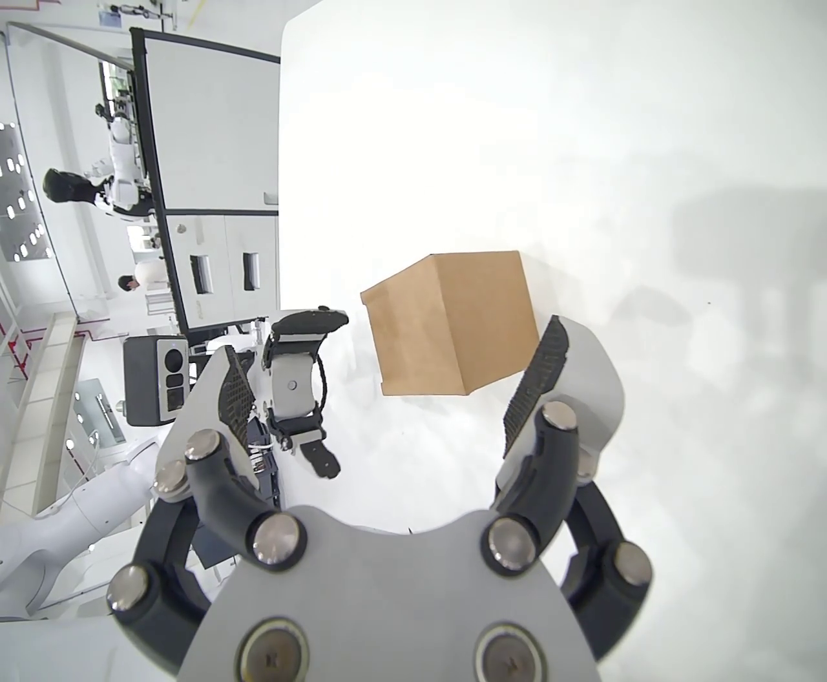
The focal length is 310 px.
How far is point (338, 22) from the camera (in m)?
0.338
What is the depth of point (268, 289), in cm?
99.5
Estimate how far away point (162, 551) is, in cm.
6.6
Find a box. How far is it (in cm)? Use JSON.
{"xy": [452, 323], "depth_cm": 16.8}
